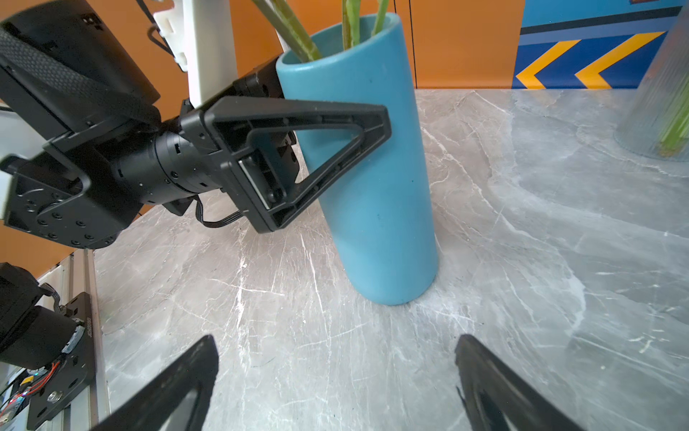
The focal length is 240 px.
<question>How far in the gripper's pointing direction does the blue vase lie beyond the fingertips? A rough figure will do. Write numbers in words.</question>
<answer>Three inches.</answer>
<question>depth from camera for the stem seen at [376, 32]
A rough figure will do. Write numbers in words.</question>
<answer>Five inches.</answer>
<question>Is the blue vase further left than the gripper is?</question>
<answer>No.</answer>
<question>Where do I need to move, side to side and up and down, to be pointing at the stem seen at [376, 32]? A rough figure will do. Write numbers in words.</question>
<answer>Right one inch and up four inches.</answer>
